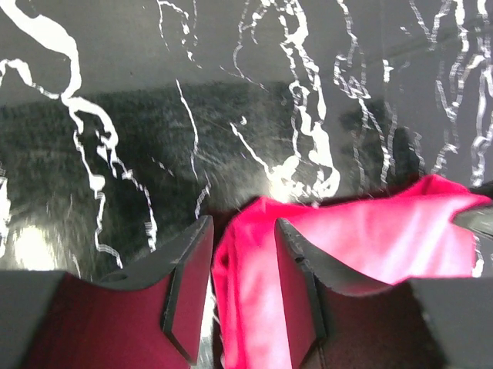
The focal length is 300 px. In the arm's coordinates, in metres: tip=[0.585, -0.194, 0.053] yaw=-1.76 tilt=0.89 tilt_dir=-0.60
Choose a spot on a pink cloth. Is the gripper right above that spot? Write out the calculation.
Pink cloth: at (394, 238)
Where the gripper would land: (218, 215)
Gap right in the image ≈ 0.117 m
Gap up in the image ≈ -0.018 m
Image right, in the arm's axes = (cos(yaw), sin(yaw)) = (cos(-1.76), sin(-1.76)) = (-0.188, -0.982)
Image up, in the arm's axes = (-sin(yaw), cos(yaw)) = (0.982, -0.188)
Move = gap right · image right + gap up · image up = 0.117 · (-0.188, -0.982) + (-0.018) · (0.982, -0.188) = (-0.040, -0.112) m
Goal = tip + move = (0.585, -0.194) + (-0.040, -0.112) = (0.545, -0.306) m
Distance to move = √((-0.040)² + (-0.112)²) = 0.119 m
Lined up (within 0.02 m)? 0.119 ≥ 0.02, so no
